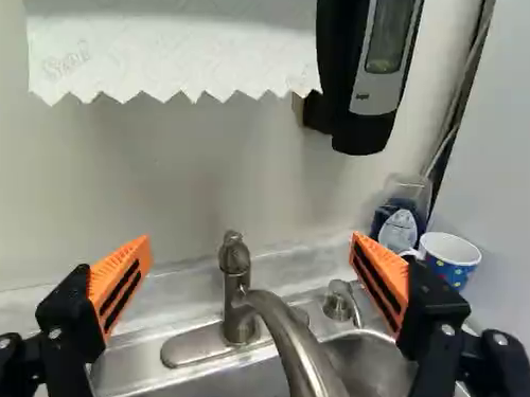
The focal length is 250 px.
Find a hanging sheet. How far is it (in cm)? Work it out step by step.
Position in the image: (169, 14)
Opposite edges: (27, 11), (315, 11)
Apparent size = 315 - 27 = 288 px
Physical size ≈ 19.8 cm
Distance = focal length · physical size / apparent size = 250 · 19.8 / 288 = 17.2 cm
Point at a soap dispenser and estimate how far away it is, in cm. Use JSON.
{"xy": [387, 34], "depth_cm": 31.0}
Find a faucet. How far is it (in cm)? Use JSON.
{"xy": [296, 346], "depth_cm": 22.7}
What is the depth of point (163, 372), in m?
0.394
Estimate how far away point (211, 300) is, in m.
0.501
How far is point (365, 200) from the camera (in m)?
0.549
